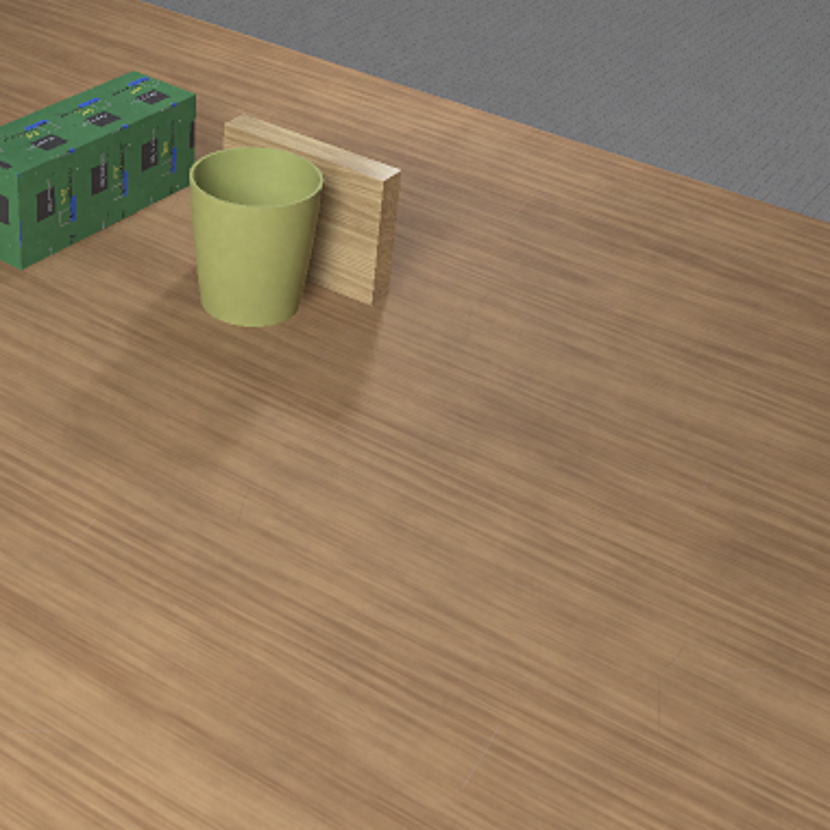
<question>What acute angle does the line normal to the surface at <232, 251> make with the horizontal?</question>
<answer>6 deg</answer>
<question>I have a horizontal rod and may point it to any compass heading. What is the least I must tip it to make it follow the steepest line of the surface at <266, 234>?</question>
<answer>85 deg</answer>
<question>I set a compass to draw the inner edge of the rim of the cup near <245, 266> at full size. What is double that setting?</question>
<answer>90 mm</answer>
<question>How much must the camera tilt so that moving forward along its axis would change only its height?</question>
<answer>55 deg</answer>
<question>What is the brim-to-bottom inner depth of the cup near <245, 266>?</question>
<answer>98 mm</answer>
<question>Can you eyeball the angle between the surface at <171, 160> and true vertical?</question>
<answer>0 deg</answer>
